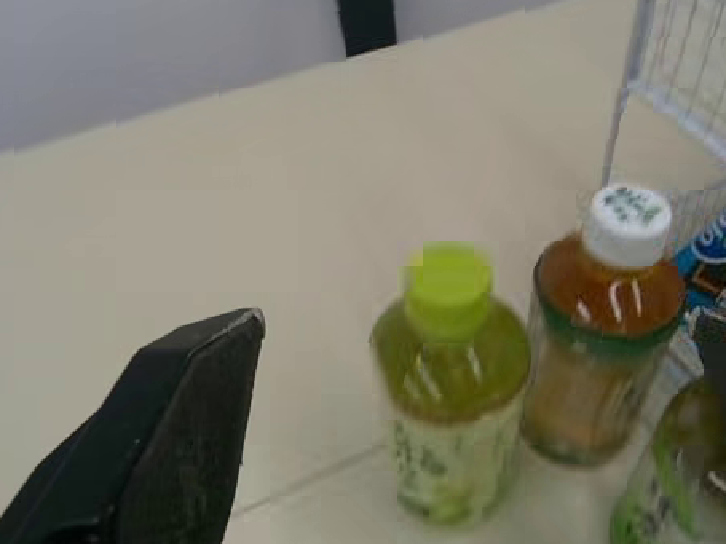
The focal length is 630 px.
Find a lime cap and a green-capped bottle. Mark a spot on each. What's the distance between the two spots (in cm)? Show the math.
Lime cap: at (449, 278), depth ≈ 20.5 cm
Green-capped bottle: at (449, 345), depth ≈ 21.3 cm
Gap in the image plane ≈ 2.3 cm
Depth gap = 21.3 − 20.5 = 0.8 cm
Distance = √(gap in the image plane² + depth gap²) = √(2.3² + 0.8²) = 2.4 cm
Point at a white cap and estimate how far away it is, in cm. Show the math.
Position in the image: (626, 225)
Edges: (585, 218), (667, 235)
Span in pixels = √((667 − 585)² + (235 − 218)²) = 84 px
True span ≈ 2.8 cm
Distance = focal length × true span / span in pixels = 630 × 2.8 / 84 = 21.0 cm
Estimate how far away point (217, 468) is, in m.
0.078
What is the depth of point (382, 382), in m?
0.228
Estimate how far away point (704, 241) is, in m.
0.333
